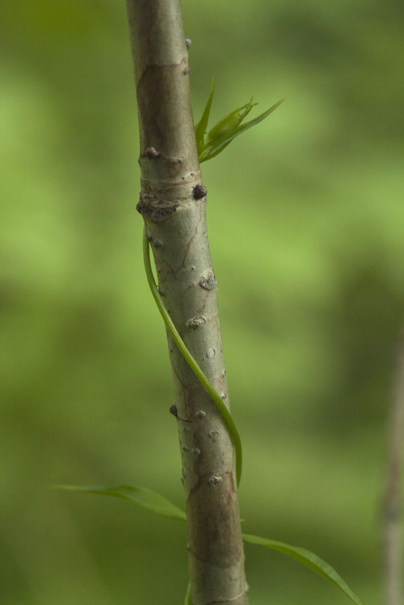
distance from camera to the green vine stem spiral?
roughly 9.0 inches
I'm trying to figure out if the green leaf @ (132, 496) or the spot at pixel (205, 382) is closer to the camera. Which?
the spot at pixel (205, 382)
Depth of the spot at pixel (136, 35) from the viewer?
roughly 8.2 inches
